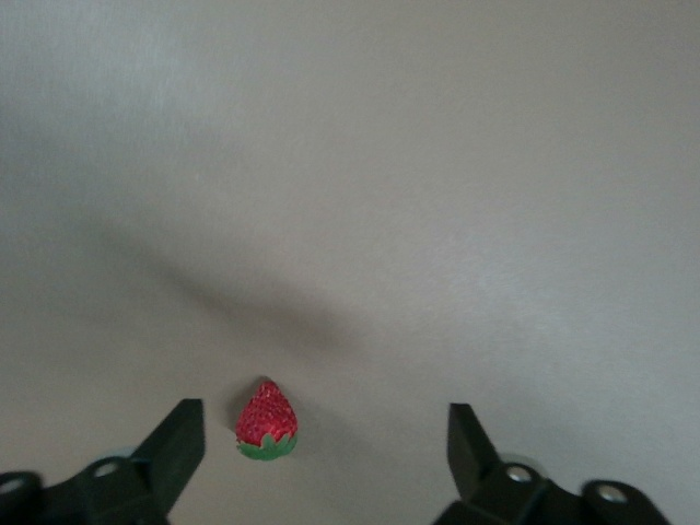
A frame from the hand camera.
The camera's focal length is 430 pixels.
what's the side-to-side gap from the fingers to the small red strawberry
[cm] left: 3.1
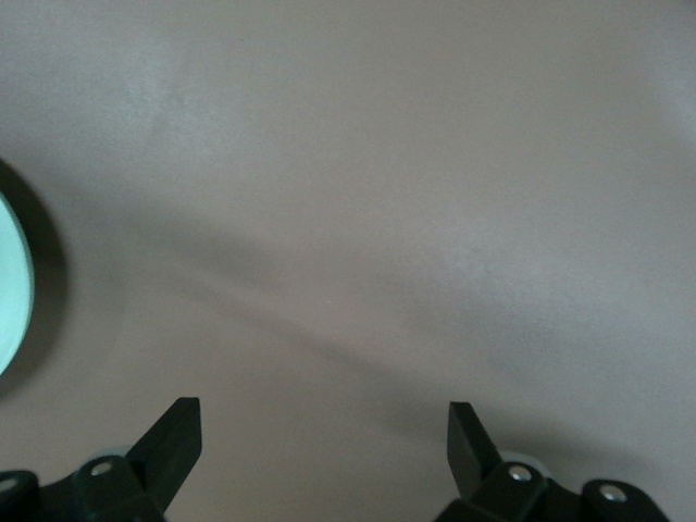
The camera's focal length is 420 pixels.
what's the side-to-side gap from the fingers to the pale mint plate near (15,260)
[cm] left: 20.0
